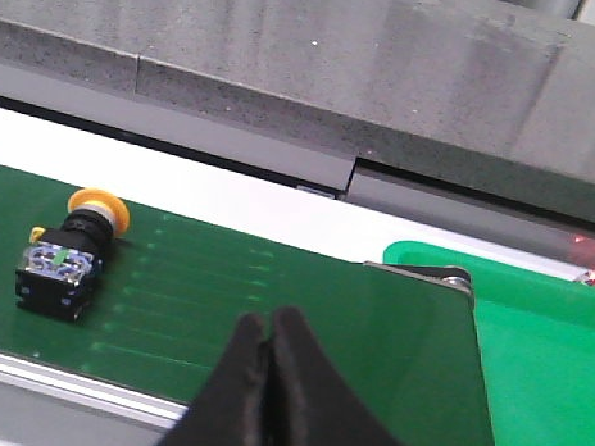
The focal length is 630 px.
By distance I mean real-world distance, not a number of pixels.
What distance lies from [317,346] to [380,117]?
51.0 centimetres

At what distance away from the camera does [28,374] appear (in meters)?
0.31

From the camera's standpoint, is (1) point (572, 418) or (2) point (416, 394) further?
(1) point (572, 418)

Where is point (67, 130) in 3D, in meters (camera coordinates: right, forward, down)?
(-0.227, 0.611, -0.092)

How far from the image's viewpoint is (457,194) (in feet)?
2.04

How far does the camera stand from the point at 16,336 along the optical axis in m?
0.32

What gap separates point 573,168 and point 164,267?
396 millimetres

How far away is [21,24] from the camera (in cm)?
56.4

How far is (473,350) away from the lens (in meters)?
0.40

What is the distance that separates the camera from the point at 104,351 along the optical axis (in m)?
0.33

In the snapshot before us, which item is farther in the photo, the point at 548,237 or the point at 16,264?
the point at 548,237

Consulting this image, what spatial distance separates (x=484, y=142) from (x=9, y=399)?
447mm

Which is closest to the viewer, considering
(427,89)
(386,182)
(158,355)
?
(158,355)

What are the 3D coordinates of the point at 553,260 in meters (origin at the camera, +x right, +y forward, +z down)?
(0.247, 0.633, 0.036)

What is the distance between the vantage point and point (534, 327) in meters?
0.54

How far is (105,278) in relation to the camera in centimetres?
37.1

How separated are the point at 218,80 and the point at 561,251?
367mm

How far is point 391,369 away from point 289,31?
46.6 centimetres

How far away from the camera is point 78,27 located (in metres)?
0.59

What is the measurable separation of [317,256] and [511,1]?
84.7cm

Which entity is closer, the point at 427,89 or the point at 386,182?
the point at 386,182

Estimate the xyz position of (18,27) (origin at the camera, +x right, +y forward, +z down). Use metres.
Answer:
(-0.257, 0.565, -0.180)

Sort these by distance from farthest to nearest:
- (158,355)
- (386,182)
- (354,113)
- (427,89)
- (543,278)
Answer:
(427,89)
(386,182)
(354,113)
(543,278)
(158,355)
